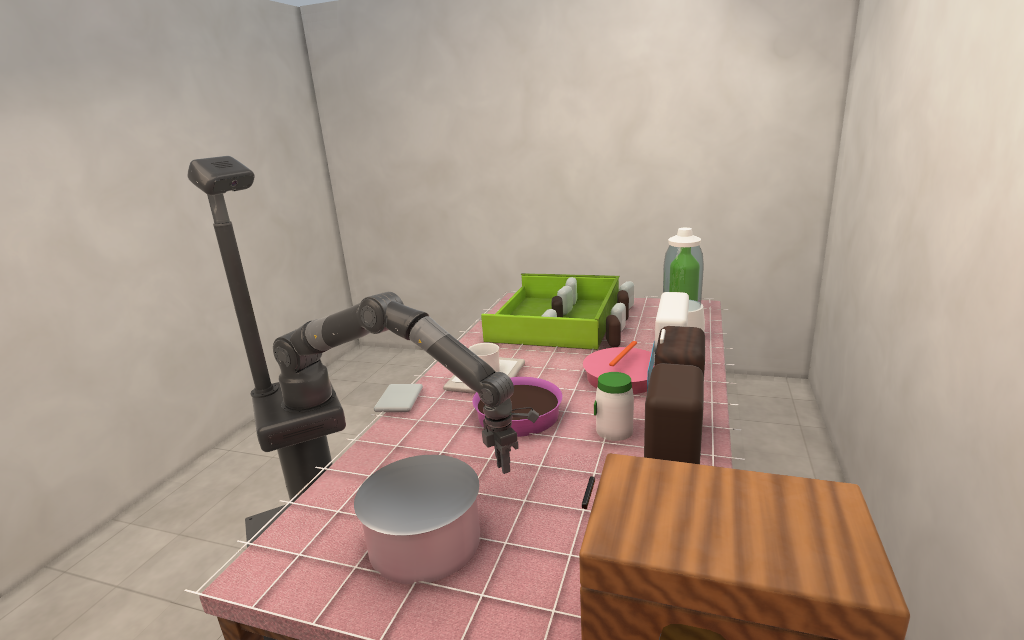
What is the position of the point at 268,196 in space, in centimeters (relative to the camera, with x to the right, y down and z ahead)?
(-151.6, -76.9, 343.4)

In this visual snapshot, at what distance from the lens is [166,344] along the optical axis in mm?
2820

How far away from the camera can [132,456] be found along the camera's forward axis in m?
2.677

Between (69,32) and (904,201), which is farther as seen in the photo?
(69,32)

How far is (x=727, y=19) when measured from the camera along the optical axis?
2.888 m

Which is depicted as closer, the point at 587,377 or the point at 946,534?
the point at 946,534

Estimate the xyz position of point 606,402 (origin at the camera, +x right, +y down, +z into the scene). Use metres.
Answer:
(0.272, 0.238, 1.590)

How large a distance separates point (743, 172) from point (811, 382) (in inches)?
51.96

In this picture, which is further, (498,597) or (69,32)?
(69,32)

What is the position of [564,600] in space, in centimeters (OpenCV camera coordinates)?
(10.5, 56.3, 110.8)

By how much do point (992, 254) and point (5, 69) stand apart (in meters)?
3.312

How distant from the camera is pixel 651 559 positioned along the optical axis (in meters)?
0.830

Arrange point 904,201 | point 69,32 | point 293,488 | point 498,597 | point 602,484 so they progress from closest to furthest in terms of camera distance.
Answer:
point 602,484 < point 498,597 < point 293,488 < point 904,201 < point 69,32

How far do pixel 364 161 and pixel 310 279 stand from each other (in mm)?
903

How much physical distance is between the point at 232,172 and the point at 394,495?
1.062 metres

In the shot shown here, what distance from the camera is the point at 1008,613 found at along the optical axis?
1.213m

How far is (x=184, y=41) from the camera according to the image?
2.830 meters

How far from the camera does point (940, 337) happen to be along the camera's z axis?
161.8cm

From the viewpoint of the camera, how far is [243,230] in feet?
10.693

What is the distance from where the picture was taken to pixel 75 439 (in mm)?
2424

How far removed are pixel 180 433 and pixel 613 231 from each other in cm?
271.6

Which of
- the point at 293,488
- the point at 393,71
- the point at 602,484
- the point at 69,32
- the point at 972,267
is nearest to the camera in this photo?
the point at 602,484

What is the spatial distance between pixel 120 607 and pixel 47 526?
57.4 cm
